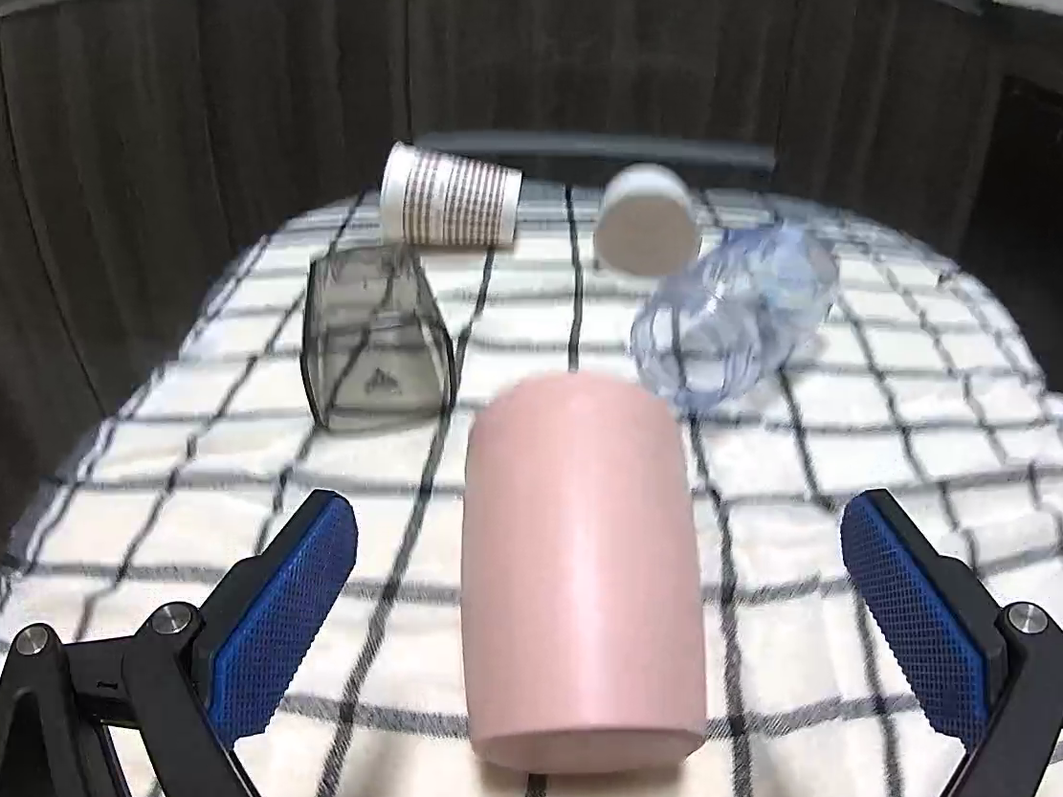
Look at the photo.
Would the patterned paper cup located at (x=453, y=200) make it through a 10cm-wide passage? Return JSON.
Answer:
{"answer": true}
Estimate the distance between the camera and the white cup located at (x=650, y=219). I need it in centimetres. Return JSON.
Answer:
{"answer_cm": 35.8}
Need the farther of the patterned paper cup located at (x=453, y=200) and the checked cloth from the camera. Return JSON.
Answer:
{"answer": "patterned paper cup"}
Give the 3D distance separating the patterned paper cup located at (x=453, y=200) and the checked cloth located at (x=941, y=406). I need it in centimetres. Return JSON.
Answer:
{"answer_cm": 33.2}
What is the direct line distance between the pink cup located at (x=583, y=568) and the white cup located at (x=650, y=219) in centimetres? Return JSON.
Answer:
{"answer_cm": 26.6}
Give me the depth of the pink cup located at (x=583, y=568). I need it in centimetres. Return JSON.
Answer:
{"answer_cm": 12.3}
